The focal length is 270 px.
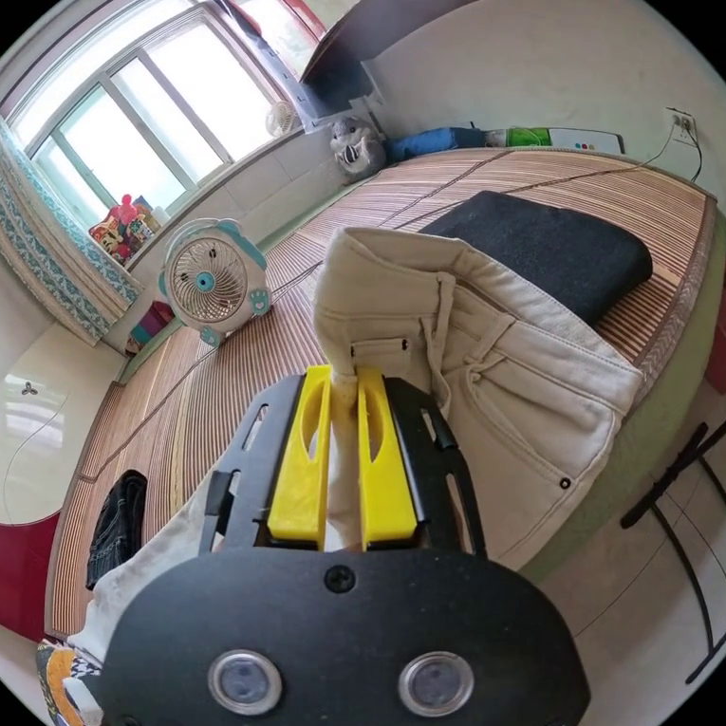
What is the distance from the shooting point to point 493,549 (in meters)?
0.185

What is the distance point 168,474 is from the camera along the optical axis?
0.488 metres

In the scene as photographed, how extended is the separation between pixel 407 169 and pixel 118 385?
2222 mm

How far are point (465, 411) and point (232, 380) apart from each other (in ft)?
1.815

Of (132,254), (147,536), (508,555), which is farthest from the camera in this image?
(132,254)

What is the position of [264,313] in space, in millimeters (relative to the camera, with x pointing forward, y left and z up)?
(740, 288, 147)

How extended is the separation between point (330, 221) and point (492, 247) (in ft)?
3.085

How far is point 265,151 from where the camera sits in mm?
1412

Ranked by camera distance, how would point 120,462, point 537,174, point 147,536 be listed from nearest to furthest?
1. point 147,536
2. point 537,174
3. point 120,462

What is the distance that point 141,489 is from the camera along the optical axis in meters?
0.483

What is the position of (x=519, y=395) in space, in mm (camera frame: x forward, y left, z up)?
(226, -148, -29)

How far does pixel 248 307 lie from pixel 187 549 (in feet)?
2.096

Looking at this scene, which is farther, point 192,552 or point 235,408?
point 235,408

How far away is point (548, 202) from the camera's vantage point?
46.1 centimetres

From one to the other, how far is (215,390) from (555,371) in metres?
0.688

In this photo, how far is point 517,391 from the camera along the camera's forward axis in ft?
0.743

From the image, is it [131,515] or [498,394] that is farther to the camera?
[131,515]

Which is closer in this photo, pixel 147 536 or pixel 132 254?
pixel 147 536

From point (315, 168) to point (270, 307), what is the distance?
1413 millimetres

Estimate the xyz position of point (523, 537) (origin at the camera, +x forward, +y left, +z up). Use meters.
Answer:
(0.180, -0.145, -0.152)

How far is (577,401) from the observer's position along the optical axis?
188 mm

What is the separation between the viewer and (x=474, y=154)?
89.8cm

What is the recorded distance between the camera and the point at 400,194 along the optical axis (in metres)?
0.923
